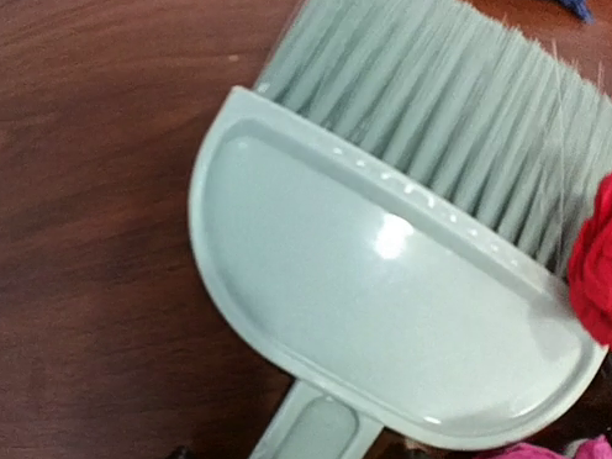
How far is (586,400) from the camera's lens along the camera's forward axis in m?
0.092

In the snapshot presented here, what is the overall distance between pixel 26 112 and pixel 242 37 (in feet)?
0.230

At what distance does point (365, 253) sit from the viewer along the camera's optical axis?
0.095 meters

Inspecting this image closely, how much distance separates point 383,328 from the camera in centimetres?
9.3

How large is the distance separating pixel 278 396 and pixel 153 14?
4.55 inches

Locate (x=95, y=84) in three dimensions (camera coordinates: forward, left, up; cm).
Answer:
(10.7, 6.1, 4.3)

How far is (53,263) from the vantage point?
98 mm

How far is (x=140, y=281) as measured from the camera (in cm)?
9.8

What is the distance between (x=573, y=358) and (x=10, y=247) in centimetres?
15.9

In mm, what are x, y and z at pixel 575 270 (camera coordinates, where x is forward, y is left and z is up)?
(85, -64, -9)

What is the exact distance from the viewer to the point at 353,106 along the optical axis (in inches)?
3.89

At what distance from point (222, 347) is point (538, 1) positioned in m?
0.153

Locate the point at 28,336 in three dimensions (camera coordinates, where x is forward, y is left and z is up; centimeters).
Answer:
(9.4, 7.6, -2.8)

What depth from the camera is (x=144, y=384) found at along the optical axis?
94mm

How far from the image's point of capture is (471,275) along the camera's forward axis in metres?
0.095

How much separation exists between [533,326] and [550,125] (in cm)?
5.5

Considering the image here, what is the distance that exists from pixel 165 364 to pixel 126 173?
51mm

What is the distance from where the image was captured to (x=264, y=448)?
0.088 meters
